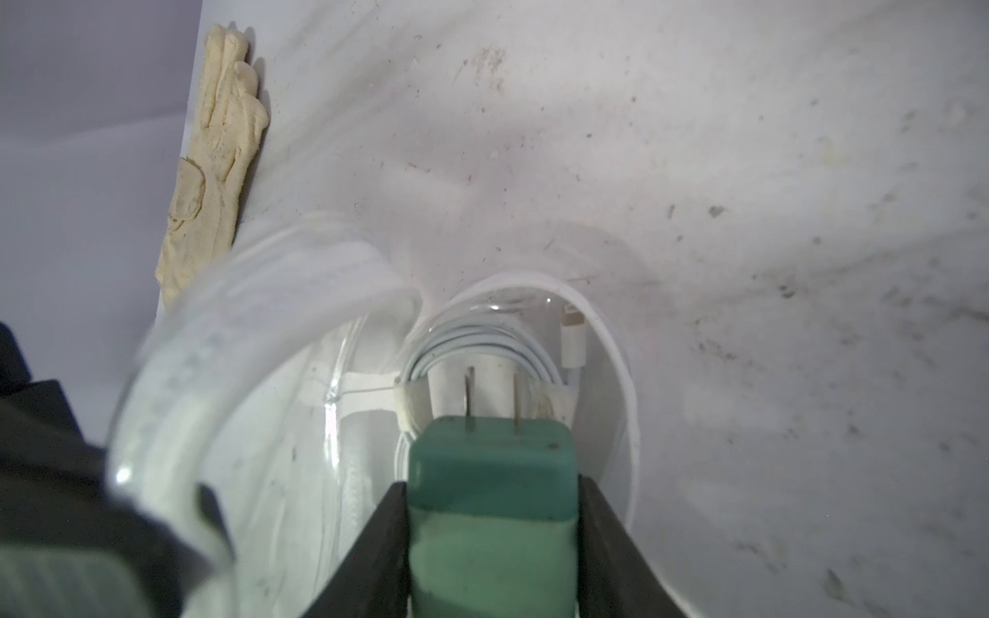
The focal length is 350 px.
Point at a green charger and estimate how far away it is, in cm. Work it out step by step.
Pixel: (492, 470)
Edges: (409, 516), (578, 516)
Apparent size = 578 − 409 = 169 px
Real size ≈ 3.9 cm
Distance = focal length × real size ÷ apparent size = 350 × 3.9 ÷ 169 = 8.1 cm
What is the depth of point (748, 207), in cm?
8.8
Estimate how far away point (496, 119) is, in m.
0.13
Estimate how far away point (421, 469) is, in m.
0.08
